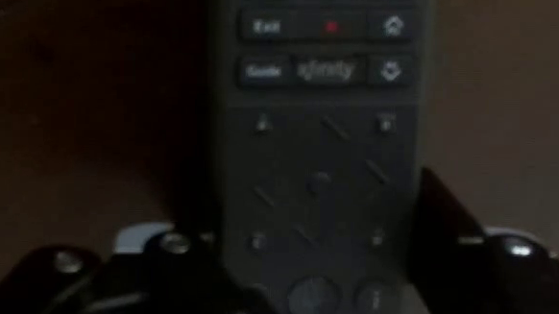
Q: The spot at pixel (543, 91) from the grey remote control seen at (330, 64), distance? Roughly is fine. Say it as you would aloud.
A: Three inches
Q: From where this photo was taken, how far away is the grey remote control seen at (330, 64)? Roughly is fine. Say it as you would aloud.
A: Six inches
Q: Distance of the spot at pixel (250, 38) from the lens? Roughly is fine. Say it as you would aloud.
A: Five inches
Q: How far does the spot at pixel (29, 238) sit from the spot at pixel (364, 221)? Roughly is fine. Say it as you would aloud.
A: Three inches
